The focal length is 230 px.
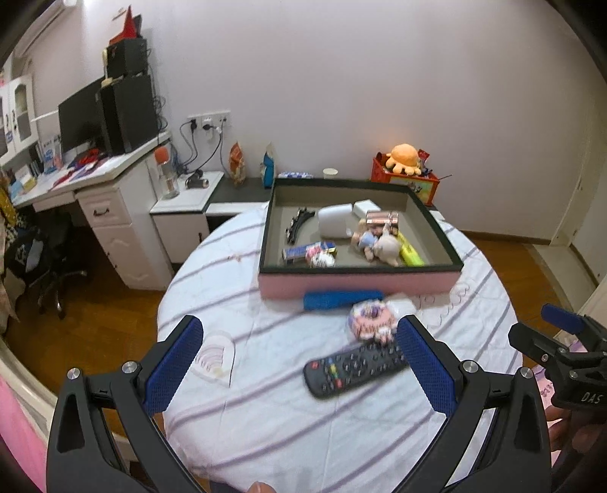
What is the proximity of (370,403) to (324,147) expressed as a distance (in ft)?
3.95

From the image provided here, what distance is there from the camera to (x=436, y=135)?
1.07 metres

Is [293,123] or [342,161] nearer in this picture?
[293,123]

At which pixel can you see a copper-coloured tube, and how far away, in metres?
[381, 219], 0.355 metres

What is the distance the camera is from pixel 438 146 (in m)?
1.11

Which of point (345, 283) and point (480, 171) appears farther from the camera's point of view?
point (480, 171)

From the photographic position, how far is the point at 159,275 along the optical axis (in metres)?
1.09

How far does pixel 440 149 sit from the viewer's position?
111.8cm

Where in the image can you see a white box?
(366,208)

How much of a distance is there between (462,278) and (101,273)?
188.0 cm

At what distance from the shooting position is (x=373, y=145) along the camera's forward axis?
1.15 metres

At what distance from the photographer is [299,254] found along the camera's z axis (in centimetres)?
33.6

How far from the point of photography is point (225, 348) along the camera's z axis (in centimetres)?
24.1

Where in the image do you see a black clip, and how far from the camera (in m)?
(297, 223), 0.401 m

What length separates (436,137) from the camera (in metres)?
1.07

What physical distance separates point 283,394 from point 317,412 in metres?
0.04

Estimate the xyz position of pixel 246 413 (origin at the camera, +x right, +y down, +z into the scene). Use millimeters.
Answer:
(-52, 164, 188)

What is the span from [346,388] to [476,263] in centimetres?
34.1

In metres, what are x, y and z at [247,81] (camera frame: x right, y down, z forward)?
(-0.251, -0.834, 0.919)

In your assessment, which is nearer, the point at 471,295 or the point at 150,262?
the point at 471,295

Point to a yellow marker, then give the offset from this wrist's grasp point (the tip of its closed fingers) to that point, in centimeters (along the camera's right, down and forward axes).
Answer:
[411, 254], offset (18.1, -2.7, 21.0)
